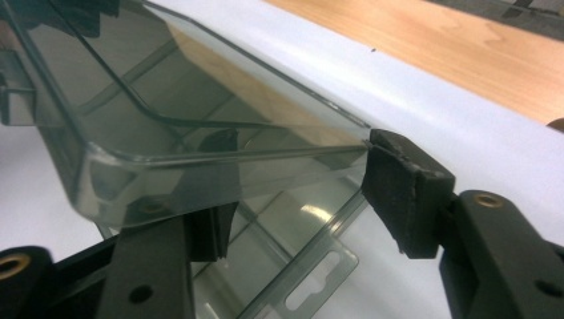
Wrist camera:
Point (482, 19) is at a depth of 25.8 cm.
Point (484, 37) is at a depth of 24.7 cm.
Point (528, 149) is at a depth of 17.0 cm.
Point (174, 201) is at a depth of 6.5 cm.
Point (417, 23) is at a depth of 27.3 cm.
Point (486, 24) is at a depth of 25.4 cm.
